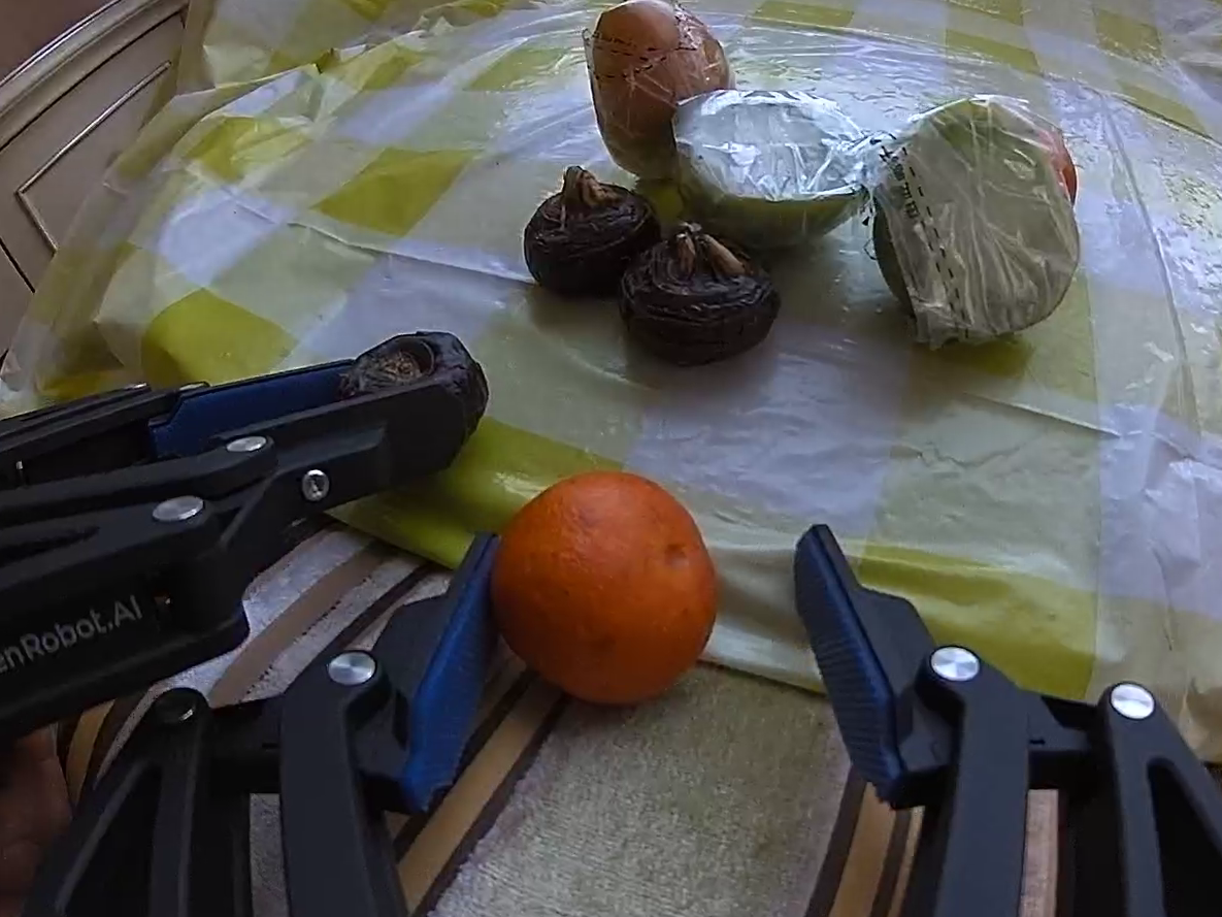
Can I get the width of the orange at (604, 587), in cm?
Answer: Roughly 4.0 cm.
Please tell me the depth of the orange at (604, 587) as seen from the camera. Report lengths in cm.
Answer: Approximately 9.6 cm.
